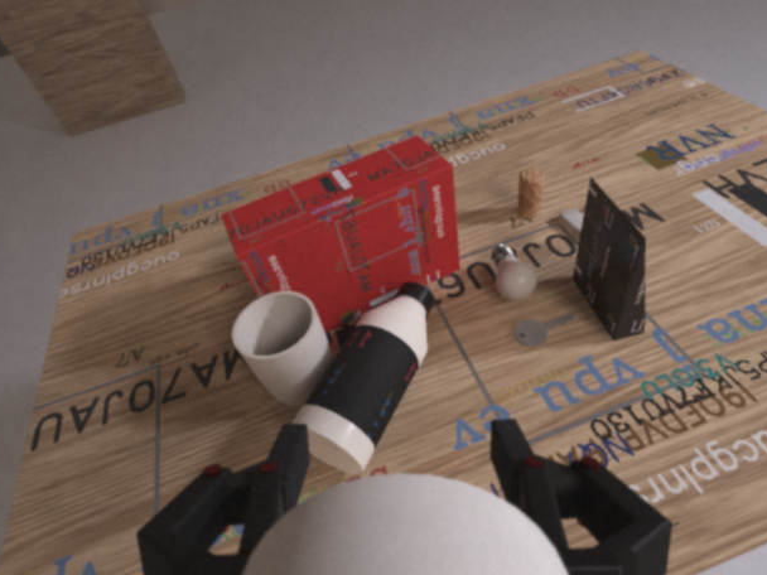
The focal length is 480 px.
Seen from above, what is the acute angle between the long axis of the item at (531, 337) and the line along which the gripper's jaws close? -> Approximately 36 degrees.
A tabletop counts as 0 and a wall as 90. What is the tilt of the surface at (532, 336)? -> Approximately 0 degrees.
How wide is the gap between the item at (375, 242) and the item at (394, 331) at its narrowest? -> Approximately 0.7 in.
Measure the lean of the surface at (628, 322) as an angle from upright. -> Approximately 0 degrees.
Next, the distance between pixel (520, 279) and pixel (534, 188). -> Approximately 4.1 in.
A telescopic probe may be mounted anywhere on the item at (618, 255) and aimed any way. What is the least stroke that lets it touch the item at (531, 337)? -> Approximately 0.6 in.
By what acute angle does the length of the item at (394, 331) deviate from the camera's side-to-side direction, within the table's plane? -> Approximately 62 degrees.
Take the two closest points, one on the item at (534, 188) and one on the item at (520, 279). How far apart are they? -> Approximately 2.3 in.
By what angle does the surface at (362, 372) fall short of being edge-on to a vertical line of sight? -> Approximately 74 degrees.
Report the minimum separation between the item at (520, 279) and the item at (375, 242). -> Approximately 1.1 in.
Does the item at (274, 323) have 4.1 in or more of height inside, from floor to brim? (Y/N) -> N.
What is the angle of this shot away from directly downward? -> Approximately 44 degrees.
